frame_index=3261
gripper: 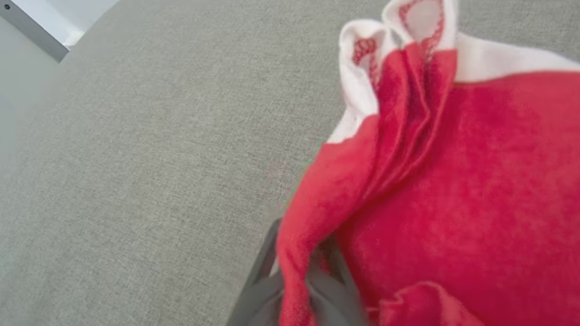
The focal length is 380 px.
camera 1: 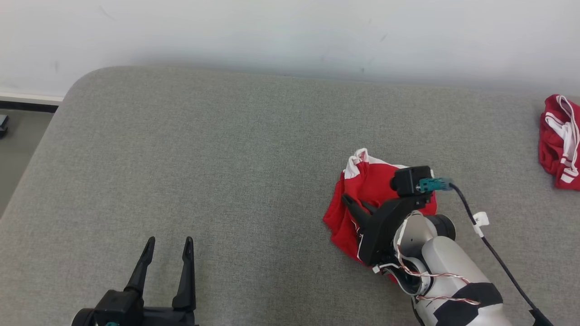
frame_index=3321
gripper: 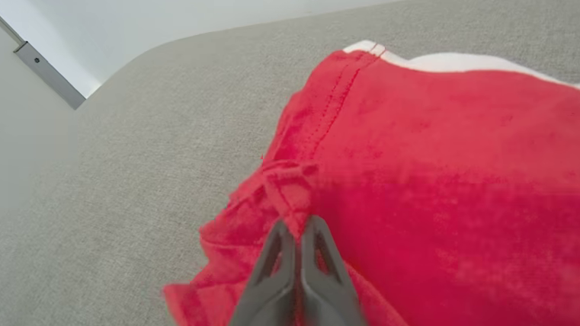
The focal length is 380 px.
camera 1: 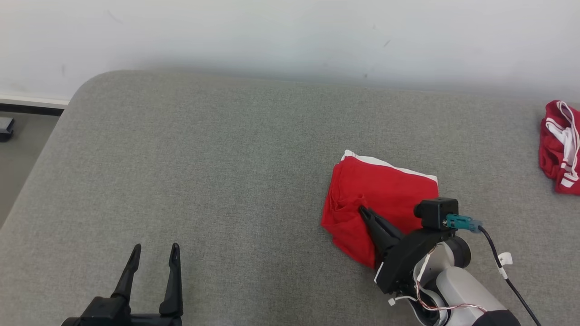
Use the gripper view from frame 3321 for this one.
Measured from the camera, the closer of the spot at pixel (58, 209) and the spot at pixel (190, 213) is the spot at pixel (190, 213).
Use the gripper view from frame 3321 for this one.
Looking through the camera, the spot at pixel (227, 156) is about 10 in away.
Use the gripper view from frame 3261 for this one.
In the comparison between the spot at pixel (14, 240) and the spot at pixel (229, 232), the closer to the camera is the spot at pixel (229, 232).
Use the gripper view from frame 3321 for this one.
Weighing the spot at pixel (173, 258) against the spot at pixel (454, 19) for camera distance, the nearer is the spot at pixel (173, 258).
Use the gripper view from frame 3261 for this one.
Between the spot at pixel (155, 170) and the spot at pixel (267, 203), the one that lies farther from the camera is the spot at pixel (155, 170).
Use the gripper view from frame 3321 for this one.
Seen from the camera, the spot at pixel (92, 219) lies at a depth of 10 in.
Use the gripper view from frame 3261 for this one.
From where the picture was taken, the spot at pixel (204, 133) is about 9 in away.
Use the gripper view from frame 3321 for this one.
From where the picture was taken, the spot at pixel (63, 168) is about 14 in away.
